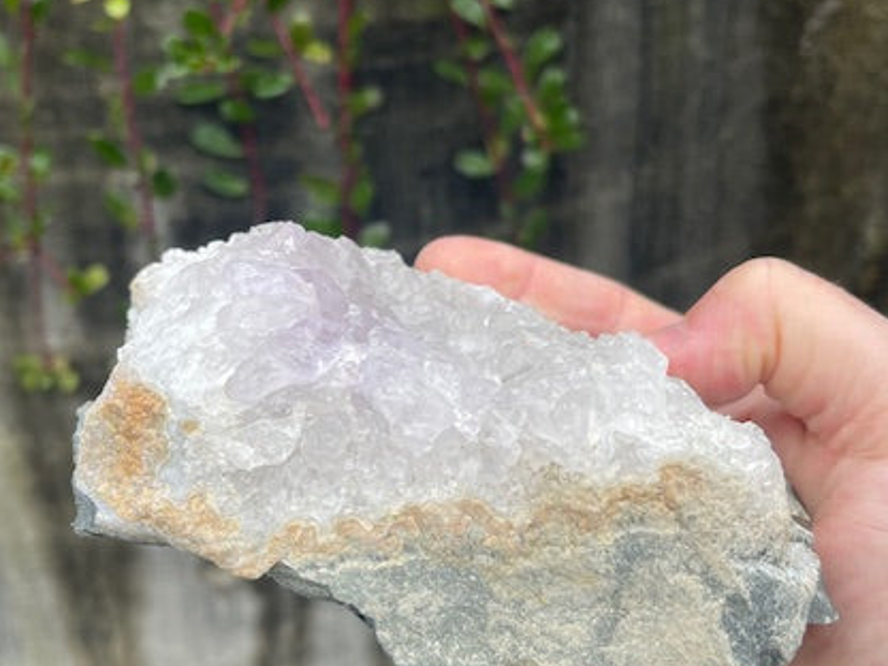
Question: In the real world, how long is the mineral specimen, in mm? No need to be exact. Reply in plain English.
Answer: The real-world length of the mineral specimen comes to approximately 130 millimetres.

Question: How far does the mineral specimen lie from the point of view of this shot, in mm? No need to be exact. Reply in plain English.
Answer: From the lens, the mineral specimen is about 331 millimetres away.

